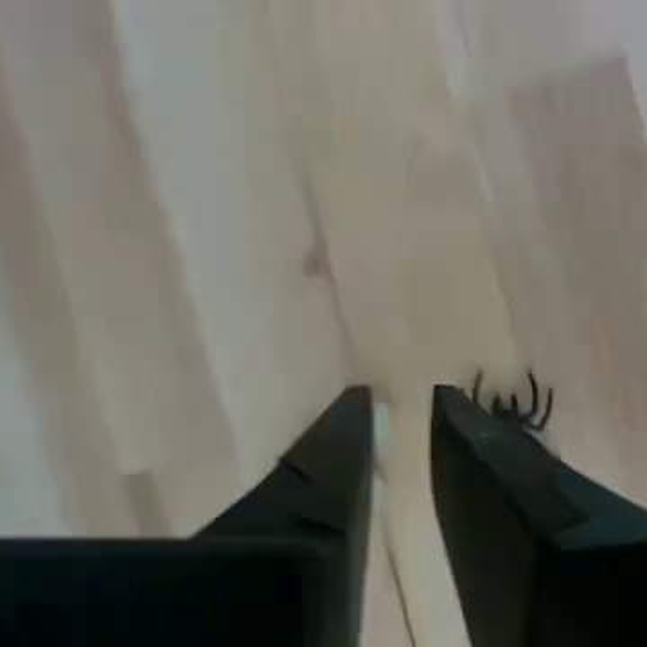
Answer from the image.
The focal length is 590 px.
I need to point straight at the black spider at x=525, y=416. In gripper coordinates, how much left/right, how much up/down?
Right by 35 mm; down by 24 mm
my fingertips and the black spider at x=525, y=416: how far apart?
Around 61 mm
